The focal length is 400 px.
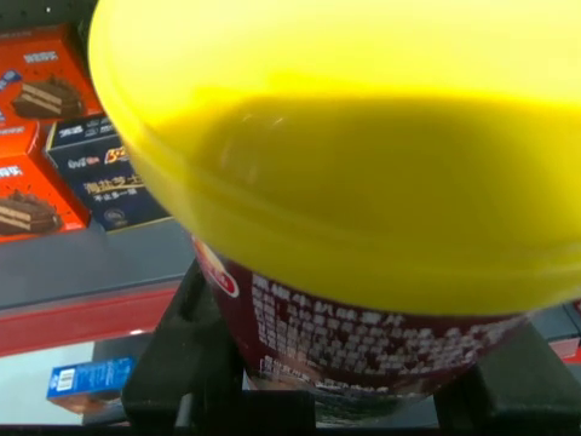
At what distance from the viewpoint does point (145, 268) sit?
0.356m

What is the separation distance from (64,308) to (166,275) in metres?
0.091

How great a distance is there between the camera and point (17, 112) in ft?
1.539

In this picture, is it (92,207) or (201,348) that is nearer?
(201,348)

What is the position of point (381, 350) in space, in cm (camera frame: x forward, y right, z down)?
(5.1, 1.2, 1.7)

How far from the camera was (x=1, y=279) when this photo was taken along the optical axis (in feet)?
1.180

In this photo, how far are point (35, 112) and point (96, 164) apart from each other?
0.758 feet

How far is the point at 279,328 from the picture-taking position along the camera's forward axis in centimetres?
5.4

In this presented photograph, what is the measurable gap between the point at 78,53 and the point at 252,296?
1.603 ft

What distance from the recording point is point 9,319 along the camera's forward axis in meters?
0.342

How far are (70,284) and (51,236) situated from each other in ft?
0.200

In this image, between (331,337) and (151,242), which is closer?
(331,337)

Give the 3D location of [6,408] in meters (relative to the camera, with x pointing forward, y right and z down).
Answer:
(1.111, -0.796, 0.535)

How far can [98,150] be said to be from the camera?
0.308 m

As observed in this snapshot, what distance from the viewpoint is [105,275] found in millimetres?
355

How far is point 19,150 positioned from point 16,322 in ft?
0.492

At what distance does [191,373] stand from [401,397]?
37 mm

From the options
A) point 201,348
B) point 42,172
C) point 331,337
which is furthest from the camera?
point 42,172

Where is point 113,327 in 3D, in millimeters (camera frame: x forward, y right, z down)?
(357, -160, 98)

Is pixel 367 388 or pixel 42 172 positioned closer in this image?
pixel 367 388

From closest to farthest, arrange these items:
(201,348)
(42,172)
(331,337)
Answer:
(331,337) → (201,348) → (42,172)

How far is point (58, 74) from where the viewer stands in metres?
0.441

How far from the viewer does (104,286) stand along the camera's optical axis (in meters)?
0.349
